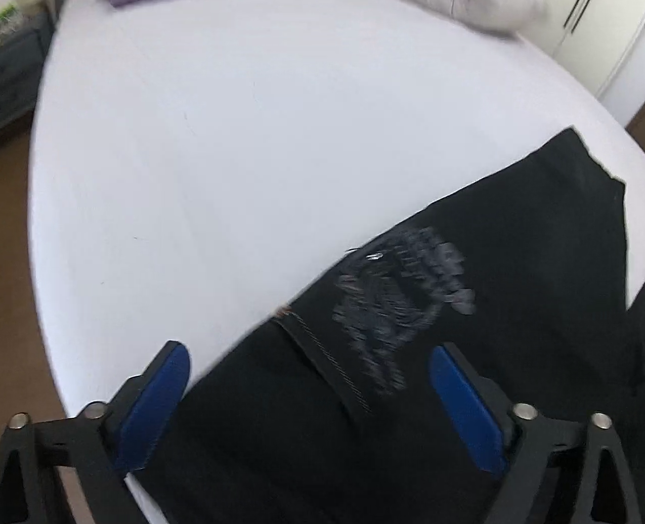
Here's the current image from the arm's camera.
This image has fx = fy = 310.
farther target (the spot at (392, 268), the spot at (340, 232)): the spot at (340, 232)
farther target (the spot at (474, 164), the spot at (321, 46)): the spot at (321, 46)
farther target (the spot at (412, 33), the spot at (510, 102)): the spot at (412, 33)
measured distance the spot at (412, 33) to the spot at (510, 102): 9.7 inches
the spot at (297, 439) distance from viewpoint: 5.6 inches
